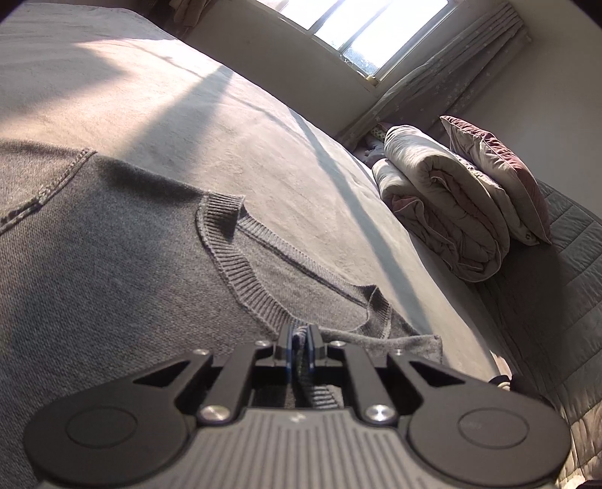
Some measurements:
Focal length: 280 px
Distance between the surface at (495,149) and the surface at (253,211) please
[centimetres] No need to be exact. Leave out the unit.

97

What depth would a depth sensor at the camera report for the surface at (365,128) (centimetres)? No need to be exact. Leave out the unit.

188

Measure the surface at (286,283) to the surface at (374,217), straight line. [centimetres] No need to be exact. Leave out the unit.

40

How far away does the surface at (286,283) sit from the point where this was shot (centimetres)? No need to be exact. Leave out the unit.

21

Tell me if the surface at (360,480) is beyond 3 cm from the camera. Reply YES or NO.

YES

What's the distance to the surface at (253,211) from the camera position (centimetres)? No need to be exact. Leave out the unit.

24

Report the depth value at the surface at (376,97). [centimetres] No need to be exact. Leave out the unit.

188

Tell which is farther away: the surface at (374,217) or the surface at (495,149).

surface at (495,149)

